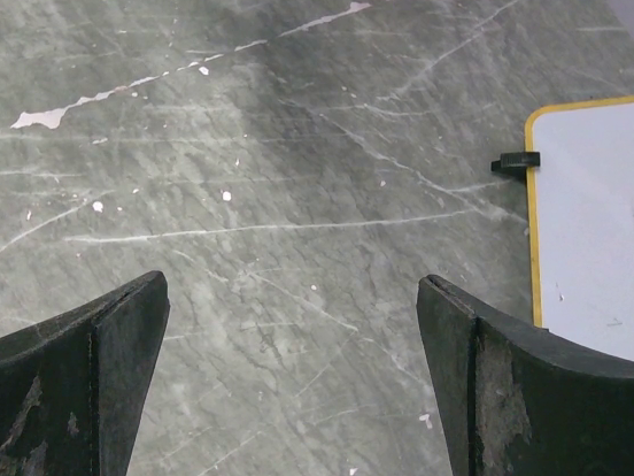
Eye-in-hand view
Q: Does the point at (493,381) or the point at (362,102) sit farther from the camera?
A: Of the point at (493,381) and the point at (362,102), the more distant from the viewpoint is the point at (362,102).
Q: Estimate the distance between the camera and the point at (199,313).
A: The distance between the camera and the point at (199,313) comes out to 326 mm.
Q: What's the distance from my viewpoint to the point at (348,174)?
A: The point at (348,174) lies at roughly 379 mm from the camera.
Q: Which one is less deep in the scene, the point at (213,217) or the point at (515,93)?
A: Of the point at (213,217) and the point at (515,93), the camera is closer to the point at (213,217).
Q: Looking at this photo, what's the depth of the point at (102,373)?
A: Along the camera's viewing axis, the point at (102,373) is 99 mm out.
Q: How much distance lies between the point at (515,93) and the point at (213,217), point to point?
A: The Euclidean distance from the point at (515,93) to the point at (213,217) measures 315 mm.
